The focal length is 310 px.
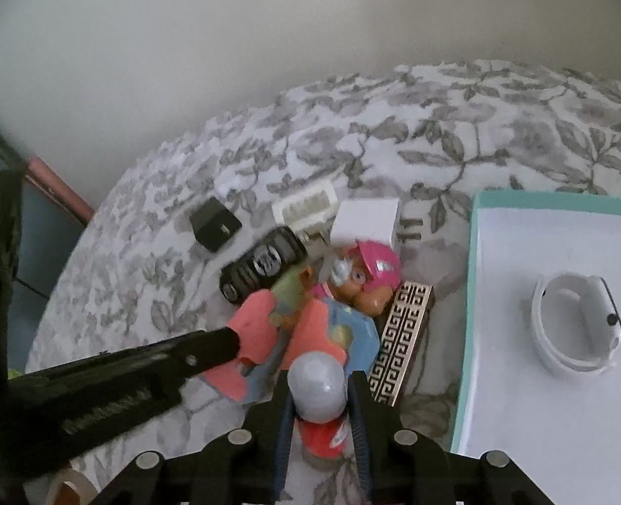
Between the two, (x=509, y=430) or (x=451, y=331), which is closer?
(x=509, y=430)

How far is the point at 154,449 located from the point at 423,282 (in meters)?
0.250

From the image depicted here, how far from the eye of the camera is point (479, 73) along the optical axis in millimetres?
291

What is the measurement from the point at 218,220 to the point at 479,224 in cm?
22.3

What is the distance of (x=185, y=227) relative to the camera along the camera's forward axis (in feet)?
1.151

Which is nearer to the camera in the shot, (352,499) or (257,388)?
(352,499)

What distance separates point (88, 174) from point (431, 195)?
1.367 m

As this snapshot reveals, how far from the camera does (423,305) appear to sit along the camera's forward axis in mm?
158

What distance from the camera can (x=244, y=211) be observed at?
311 mm

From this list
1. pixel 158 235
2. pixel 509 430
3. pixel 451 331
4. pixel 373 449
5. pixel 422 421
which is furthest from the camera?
pixel 158 235

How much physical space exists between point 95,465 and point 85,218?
60.00 inches

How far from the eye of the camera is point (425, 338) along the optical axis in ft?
0.526

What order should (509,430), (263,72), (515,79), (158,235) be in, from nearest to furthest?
(509,430)
(515,79)
(158,235)
(263,72)

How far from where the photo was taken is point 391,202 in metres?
0.198

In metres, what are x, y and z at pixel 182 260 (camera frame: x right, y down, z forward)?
(-0.141, 0.005, 0.317)

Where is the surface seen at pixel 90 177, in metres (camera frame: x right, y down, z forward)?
(-0.941, -0.363, 1.046)

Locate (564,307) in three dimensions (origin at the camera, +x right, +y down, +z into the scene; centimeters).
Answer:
(14.3, 2.4, 12.6)

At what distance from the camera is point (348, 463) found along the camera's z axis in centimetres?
13.7

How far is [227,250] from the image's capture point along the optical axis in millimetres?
288

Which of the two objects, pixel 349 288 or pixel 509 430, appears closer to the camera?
pixel 509 430

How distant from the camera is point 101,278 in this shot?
1.392ft

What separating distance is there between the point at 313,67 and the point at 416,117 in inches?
10.96

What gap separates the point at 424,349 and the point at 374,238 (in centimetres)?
7.3
